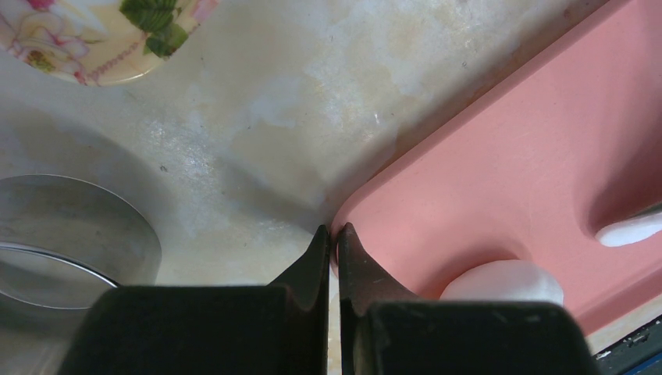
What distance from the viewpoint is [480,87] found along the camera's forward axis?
0.431 feet

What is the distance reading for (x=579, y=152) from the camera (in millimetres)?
157

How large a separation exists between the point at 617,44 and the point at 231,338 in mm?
171

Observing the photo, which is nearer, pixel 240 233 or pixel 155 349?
pixel 155 349

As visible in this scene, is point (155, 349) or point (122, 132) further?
point (122, 132)

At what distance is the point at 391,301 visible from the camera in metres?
0.034

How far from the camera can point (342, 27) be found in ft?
0.358

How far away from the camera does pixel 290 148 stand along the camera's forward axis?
127mm

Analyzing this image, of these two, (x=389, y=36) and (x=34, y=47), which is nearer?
(x=34, y=47)

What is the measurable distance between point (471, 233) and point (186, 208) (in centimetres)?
13.3

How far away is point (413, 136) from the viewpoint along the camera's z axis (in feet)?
0.447

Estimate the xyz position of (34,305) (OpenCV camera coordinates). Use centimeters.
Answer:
(-12.3, 4.8, 13.5)

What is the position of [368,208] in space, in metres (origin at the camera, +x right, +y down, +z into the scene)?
(0.014, 0.009, 0.145)

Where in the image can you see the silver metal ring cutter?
(70, 254)

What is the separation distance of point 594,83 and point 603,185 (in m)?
0.062

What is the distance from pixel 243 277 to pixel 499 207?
127 mm

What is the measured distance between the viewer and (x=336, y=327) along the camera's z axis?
0.070 metres

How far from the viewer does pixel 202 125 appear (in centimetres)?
11.5
